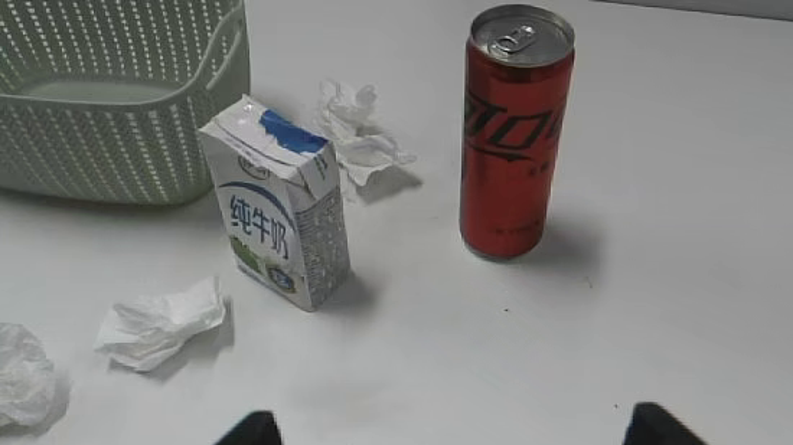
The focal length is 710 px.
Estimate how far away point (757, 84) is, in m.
0.588
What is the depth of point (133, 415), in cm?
39.1
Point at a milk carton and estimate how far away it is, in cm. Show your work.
Position in the image: (277, 202)
Edge pixels: (254, 102), (313, 308)
Size in pixels = √((313 - 254)² + (308 - 102)²) = 214 px
True size ≈ 12.1 cm
Depth = focal length × true size / size in pixels = 710 × 12.1 / 214 = 40.1 cm
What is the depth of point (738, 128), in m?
0.550
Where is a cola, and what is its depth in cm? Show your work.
Position in the image: (518, 133)
Edge pixels: (463, 130), (560, 134)
Size in pixels = √((560 - 463)² + (134 - 130)²) = 97 px
True size ≈ 5.4 cm
Depth = focal length × true size / size in pixels = 710 × 5.4 / 97 = 39.5 cm
